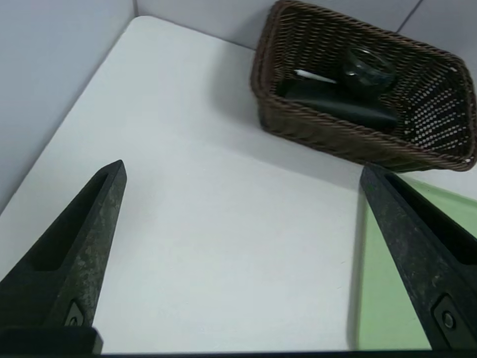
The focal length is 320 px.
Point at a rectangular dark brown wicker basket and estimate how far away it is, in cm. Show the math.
Pixel: (308, 35)
Edge pixels: (348, 160), (391, 32)
Span in the image = sqrt((391 - 348)^2 + (160 - 32)^2) = 135 px
Actual span ≈ 19.0 cm
Distance from the camera = focal length * actual span / span in the image = 320 * 19.0 / 135 = 45.0 cm
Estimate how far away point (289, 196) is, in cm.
43.5
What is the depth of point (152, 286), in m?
0.356
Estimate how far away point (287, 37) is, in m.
0.475
